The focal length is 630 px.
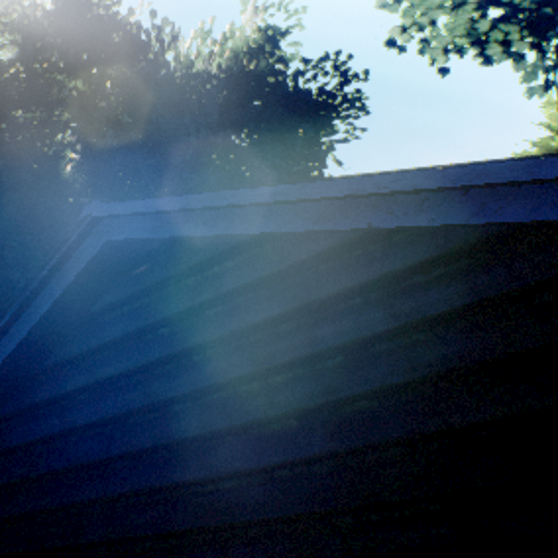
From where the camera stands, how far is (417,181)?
2523 mm

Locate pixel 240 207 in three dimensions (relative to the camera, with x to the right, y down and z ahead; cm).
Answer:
(-19, -35, 308)

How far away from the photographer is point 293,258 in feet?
11.6

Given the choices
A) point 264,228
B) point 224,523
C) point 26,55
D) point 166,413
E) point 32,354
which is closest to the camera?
point 264,228

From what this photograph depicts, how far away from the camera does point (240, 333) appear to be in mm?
3706

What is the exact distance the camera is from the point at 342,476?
132 inches

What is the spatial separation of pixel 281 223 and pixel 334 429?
1065mm

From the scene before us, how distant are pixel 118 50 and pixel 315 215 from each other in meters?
19.2

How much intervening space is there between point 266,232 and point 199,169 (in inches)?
787

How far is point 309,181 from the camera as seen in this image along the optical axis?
278 cm

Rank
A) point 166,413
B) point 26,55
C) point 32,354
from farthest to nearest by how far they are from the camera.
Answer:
point 26,55 > point 32,354 > point 166,413

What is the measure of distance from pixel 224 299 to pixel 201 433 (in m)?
0.76

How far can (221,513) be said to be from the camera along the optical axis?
372 centimetres

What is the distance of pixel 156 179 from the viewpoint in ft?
73.4

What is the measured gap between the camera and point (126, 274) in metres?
4.26

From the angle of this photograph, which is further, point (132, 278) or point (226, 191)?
point (132, 278)

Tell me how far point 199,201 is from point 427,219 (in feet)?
3.61

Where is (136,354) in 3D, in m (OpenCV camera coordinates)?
(-0.93, 0.48, 4.15)

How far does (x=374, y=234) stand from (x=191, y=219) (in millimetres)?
912

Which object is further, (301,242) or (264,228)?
(301,242)

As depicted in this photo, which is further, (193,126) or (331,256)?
(193,126)

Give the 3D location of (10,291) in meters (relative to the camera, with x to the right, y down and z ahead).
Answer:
(-8.35, 0.49, 19.05)

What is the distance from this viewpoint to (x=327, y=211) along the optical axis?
9.29 feet
